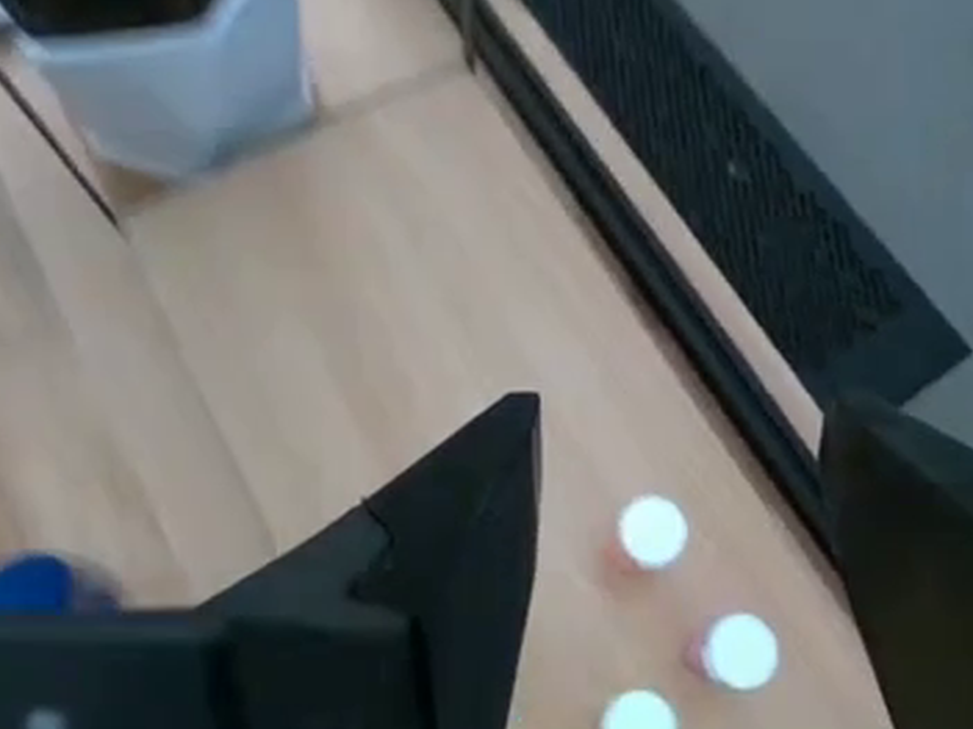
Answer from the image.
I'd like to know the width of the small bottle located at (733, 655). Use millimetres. 28 millimetres
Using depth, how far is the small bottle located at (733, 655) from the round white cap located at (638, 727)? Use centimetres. 4.3 centimetres
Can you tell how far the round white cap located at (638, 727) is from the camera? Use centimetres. 32.1 centimetres
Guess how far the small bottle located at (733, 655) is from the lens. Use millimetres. 331 millimetres
